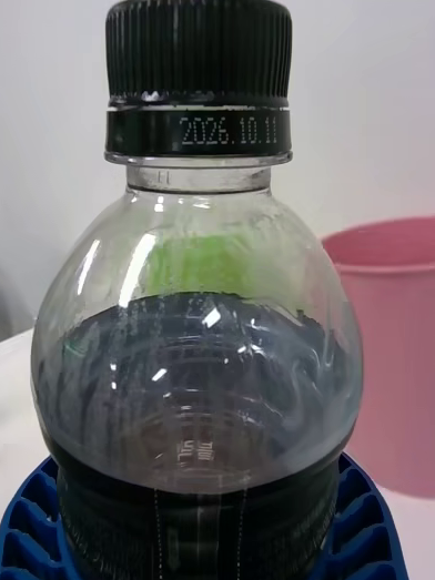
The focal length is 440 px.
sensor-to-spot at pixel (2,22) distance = 89 centimeters.
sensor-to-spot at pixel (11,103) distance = 99 centimeters.
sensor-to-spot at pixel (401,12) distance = 42 centimeters.
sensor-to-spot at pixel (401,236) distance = 46 centimeters.
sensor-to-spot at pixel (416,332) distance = 34 centimeters.
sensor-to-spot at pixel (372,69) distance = 45 centimeters.
